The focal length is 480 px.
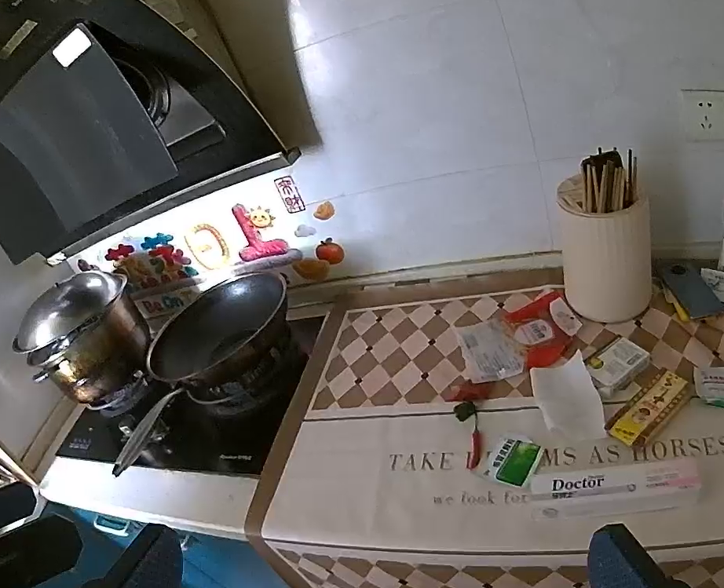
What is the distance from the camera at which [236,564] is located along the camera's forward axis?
2.592ft

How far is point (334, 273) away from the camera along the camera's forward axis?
40.81 inches

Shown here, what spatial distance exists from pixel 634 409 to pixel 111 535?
1238 mm

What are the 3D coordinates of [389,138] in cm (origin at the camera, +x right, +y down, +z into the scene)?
(4.4, -27.4, 81.3)

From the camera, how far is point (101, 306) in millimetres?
922

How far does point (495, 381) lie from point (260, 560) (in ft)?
1.632

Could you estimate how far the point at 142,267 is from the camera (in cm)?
116.8

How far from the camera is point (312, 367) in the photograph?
0.889m

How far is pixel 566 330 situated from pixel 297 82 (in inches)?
24.38

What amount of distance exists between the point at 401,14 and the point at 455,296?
0.528 meters

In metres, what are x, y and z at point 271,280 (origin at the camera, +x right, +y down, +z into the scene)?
(-0.175, -0.029, 0.926)

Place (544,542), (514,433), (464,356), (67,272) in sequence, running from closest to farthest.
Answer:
(544,542), (514,433), (464,356), (67,272)

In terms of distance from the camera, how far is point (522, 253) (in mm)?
882

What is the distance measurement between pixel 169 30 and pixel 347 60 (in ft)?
0.969

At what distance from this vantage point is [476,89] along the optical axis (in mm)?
716

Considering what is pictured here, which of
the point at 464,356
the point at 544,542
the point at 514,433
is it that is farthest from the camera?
the point at 464,356

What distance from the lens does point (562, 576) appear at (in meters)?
0.463

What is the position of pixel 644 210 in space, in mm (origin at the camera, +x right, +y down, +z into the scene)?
(408, -142, 616)

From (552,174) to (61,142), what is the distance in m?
0.833

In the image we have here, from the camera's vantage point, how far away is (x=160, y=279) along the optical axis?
3.871 ft

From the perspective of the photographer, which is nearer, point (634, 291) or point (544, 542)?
point (544, 542)

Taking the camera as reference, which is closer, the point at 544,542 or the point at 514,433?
the point at 544,542
